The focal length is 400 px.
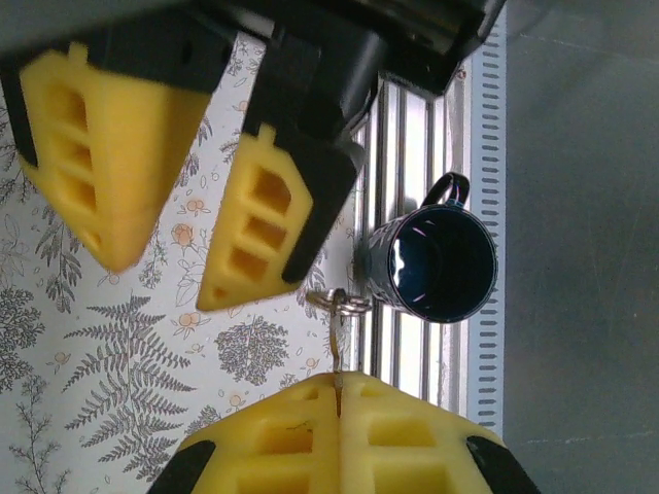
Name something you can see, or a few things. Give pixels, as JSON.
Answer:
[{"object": "key", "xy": [337, 341]}]

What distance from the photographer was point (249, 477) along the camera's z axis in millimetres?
60

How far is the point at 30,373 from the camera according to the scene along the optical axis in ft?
1.034

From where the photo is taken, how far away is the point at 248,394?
0.348 metres

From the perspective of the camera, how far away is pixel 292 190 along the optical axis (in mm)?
87

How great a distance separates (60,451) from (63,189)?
12.35 inches

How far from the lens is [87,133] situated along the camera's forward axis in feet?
0.304

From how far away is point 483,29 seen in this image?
0.073 metres

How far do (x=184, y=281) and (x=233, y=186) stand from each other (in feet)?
0.906

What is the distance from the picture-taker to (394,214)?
1.257ft

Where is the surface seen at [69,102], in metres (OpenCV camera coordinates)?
(-0.062, -0.034, 0.093)

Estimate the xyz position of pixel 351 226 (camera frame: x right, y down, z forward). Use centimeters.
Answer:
(1.7, -1.9, 37.3)

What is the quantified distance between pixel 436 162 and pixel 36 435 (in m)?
0.416

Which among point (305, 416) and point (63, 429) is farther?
point (63, 429)

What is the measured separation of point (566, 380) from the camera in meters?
0.411

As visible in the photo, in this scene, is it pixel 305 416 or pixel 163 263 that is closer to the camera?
pixel 305 416

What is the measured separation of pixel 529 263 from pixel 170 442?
376 mm

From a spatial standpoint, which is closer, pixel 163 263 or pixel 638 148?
pixel 163 263
